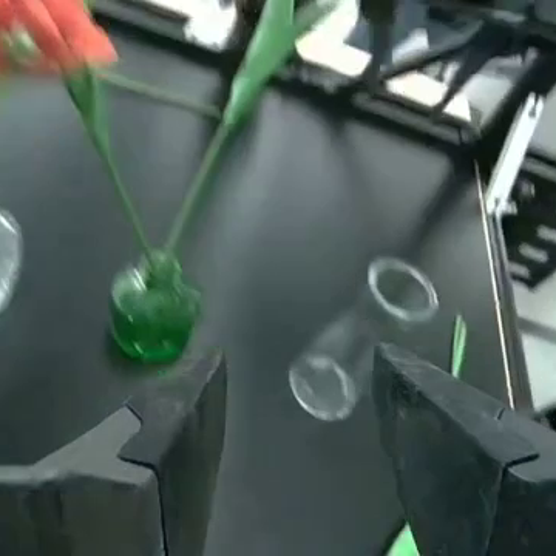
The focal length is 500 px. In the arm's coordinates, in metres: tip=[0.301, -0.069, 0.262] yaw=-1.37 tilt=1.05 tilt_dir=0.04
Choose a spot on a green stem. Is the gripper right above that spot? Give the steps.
Green stem: at (192, 198)
Going straight down, the gripper lands: below the image
Gap right in the image ≈ -0.010 m
Gap up in the image ≈ 0.335 m
Image right, in the arm's axes = (cos(yaw), sin(yaw)) = (cos(-1.37), sin(-1.37)) = (0.199, -0.980)
Image up, in the arm's axes = (-sin(yaw), cos(yaw)) = (0.980, 0.199)
Move = gap right * image right + gap up * image up = -0.010 * (0.199, -0.980) + 0.335 * (0.980, 0.199) = (0.326, 0.076) m
Target = tip + move = (0.301, -0.069) + (0.326, 0.076) = (0.627, 0.007) m
Length of the move = sqrt(0.326^2 + 0.076^2) = 0.335 m
Lined up (within 0.02 m)? 0.335 >= 0.02, so no
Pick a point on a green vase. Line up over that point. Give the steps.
Green vase: at (155, 301)
Going straight down, the gripper lands: below the image
Gap right in the image ≈ -0.030 m
Gap up in the image ≈ 0.166 m
Image right, in the arm's axes = (cos(yaw), sin(yaw)) = (cos(-1.37), sin(-1.37)) = (0.199, -0.980)
Image up, in the arm's axes = (-sin(yaw), cos(yaw)) = (0.980, 0.199)
Move = gap right * image right + gap up * image up = -0.030 * (0.199, -0.980) + 0.166 * (0.980, 0.199) = (0.157, 0.062) m
Target = tip + move = (0.301, -0.069) + (0.157, 0.062) = (0.458, -0.007) m
Length of the move = sqrt(0.157^2 + 0.062^2) = 0.169 m
Already lined up (within 0.02 m)? 0.169 >= 0.02, so no
